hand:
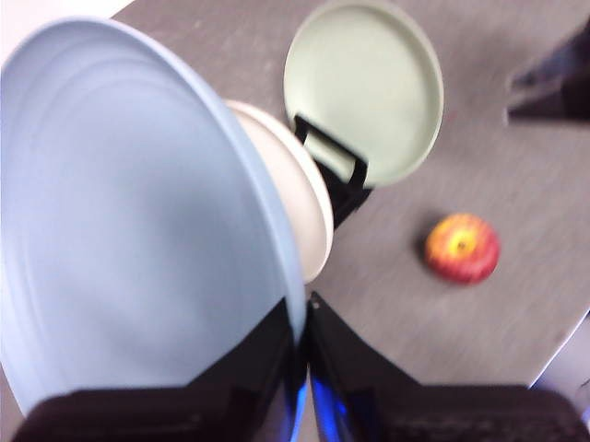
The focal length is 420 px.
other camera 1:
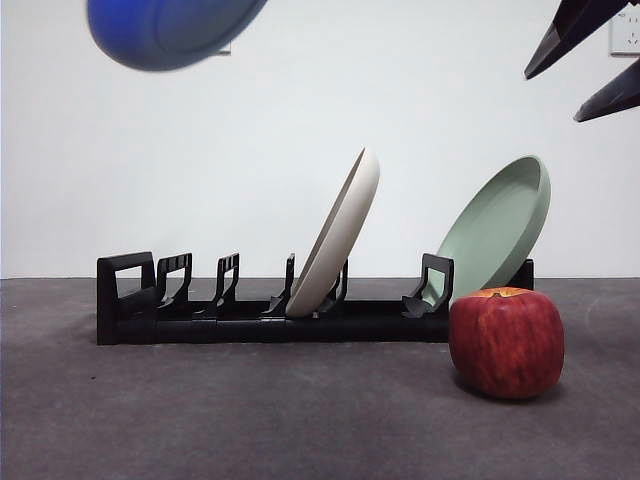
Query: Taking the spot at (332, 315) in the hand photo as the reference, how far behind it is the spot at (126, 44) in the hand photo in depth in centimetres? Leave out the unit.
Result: 4.1
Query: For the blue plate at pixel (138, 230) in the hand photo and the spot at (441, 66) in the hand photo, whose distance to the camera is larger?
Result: spot at (441, 66) in the hand photo
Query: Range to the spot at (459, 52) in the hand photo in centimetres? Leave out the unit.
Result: 59.3
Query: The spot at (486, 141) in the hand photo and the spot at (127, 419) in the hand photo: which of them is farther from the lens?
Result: spot at (486, 141) in the hand photo
